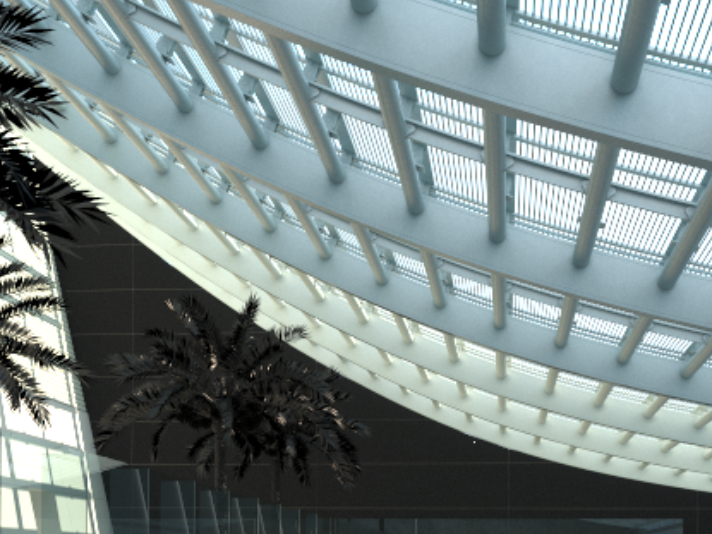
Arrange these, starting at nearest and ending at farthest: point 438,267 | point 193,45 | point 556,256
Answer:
point 193,45 → point 556,256 → point 438,267

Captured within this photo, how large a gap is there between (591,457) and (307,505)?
7.90 m

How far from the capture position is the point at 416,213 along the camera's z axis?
16.9 metres

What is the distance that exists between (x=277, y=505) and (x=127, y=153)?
8.97 meters

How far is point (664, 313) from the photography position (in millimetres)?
16464

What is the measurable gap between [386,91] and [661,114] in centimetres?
280

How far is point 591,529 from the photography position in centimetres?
3904

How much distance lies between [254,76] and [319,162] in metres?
2.91

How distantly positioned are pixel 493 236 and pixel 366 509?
25.5 meters

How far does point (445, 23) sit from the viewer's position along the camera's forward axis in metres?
11.0

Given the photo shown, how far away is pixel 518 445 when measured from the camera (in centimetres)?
4041

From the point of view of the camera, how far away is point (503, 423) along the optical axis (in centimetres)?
3455

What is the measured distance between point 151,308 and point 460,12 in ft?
107

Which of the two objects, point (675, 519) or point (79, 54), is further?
point (675, 519)

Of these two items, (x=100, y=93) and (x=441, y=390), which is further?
(x=441, y=390)

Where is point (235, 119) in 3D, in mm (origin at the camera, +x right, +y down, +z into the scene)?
(-1350, -1613, 17373)

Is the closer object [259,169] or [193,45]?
[193,45]

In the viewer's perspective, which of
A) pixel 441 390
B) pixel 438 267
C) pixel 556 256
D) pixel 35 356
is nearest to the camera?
pixel 556 256

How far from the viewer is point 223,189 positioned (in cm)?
2365

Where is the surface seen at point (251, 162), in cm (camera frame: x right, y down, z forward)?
(-118, -114, 1727)

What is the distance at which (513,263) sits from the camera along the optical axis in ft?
54.9

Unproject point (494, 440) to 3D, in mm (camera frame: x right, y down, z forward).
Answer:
(3779, 4681, 40525)

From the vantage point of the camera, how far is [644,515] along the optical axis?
4022 cm
